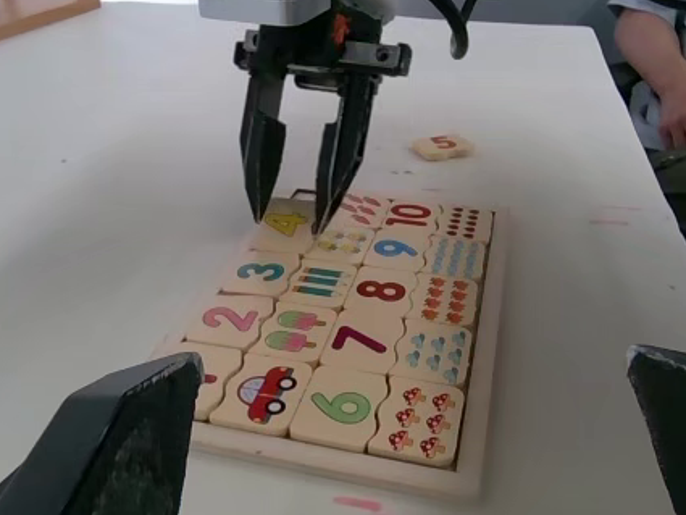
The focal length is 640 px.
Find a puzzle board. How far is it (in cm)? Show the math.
Position in the image: (344, 341)
Edges: (183, 318), (495, 351)
Size in pixels = √((495 - 183)² + (351 - 318)²) = 314 px
Physical size ≈ 12.6 cm
Depth = focal length · physical size / size in pixels = 640 · 12.6 / 314 = 25.7 cm
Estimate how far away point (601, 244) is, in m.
0.323
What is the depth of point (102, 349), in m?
0.245
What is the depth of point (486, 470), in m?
0.202
